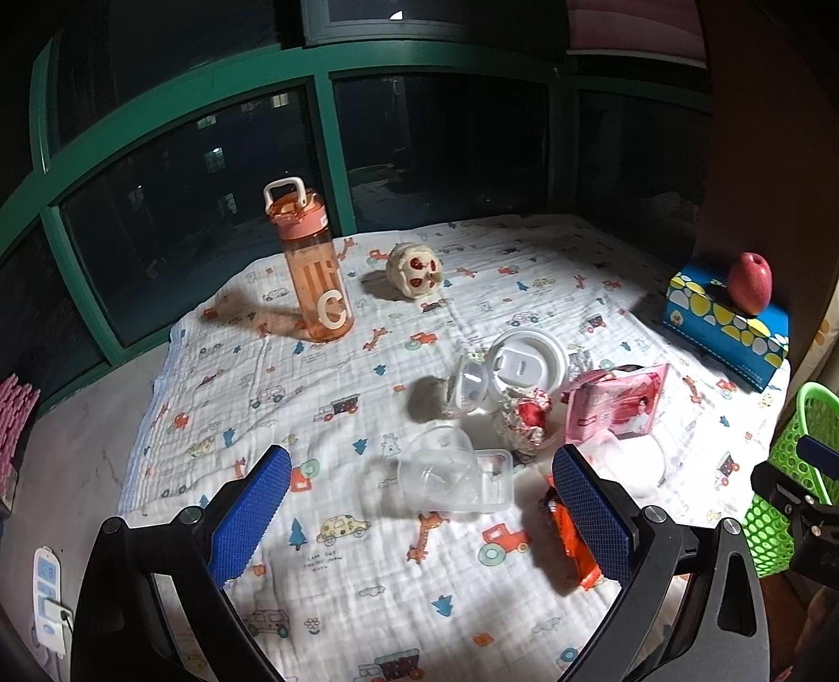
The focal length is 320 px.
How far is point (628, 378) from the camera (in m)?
0.247
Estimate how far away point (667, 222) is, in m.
0.555
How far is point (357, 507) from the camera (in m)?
0.270
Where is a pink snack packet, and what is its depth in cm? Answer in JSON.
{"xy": [619, 398], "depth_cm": 25.3}
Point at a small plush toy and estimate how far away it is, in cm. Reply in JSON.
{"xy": [415, 270], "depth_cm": 48.5}
